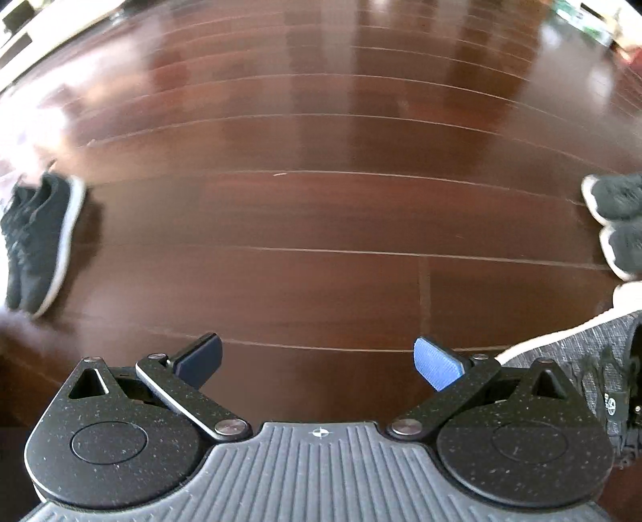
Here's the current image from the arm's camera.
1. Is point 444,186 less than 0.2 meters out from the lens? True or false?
False
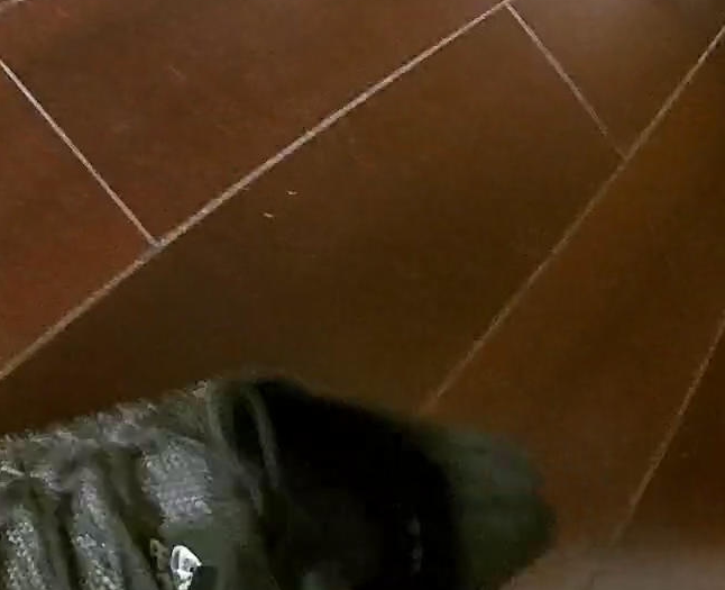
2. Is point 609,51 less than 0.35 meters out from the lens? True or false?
False
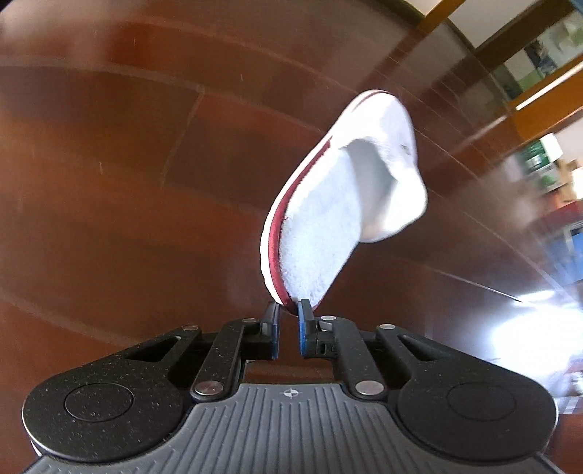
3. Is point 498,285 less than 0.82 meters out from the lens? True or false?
True
